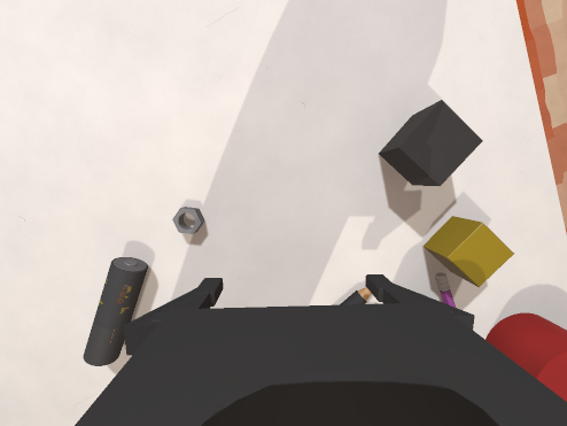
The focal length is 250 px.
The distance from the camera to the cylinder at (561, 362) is 5.5 in.
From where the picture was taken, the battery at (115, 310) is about 6.3 in away.
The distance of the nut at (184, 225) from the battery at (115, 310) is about 2.6 in.
